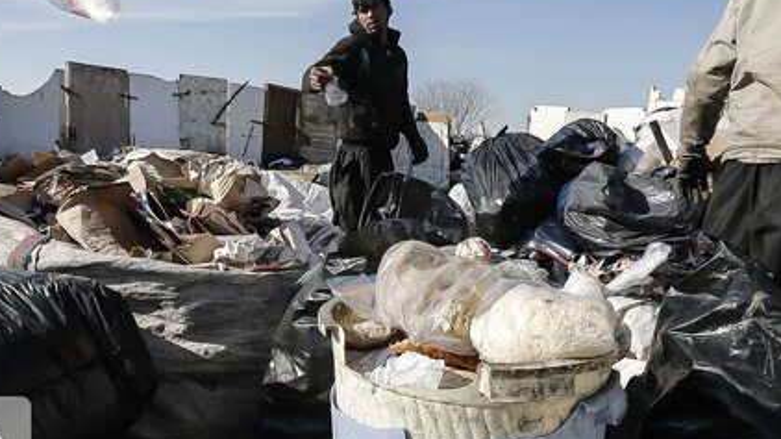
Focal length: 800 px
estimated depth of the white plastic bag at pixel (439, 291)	4.5 feet
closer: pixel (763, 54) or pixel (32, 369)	pixel (32, 369)
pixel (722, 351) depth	5.5 feet
